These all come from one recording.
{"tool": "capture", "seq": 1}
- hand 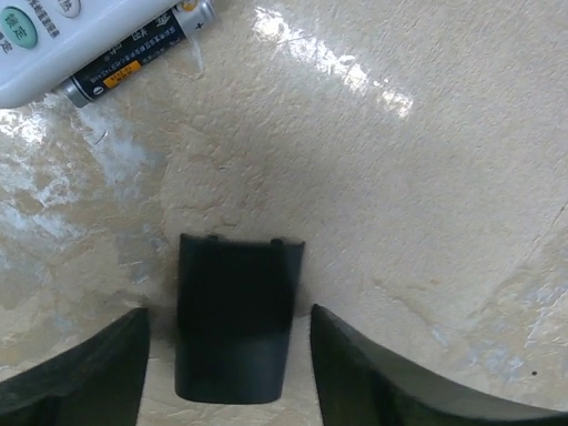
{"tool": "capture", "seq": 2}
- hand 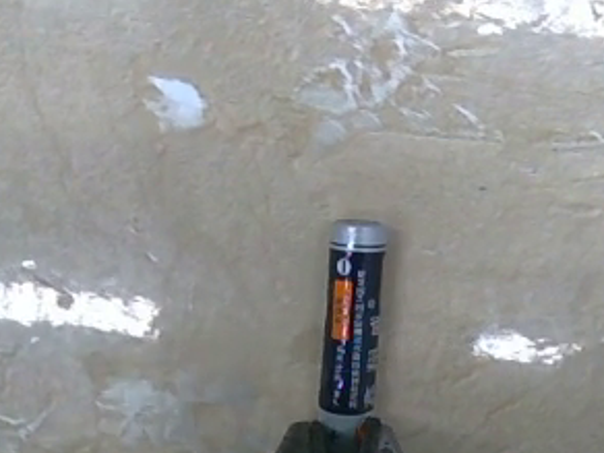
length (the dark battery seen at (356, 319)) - 1.5 in
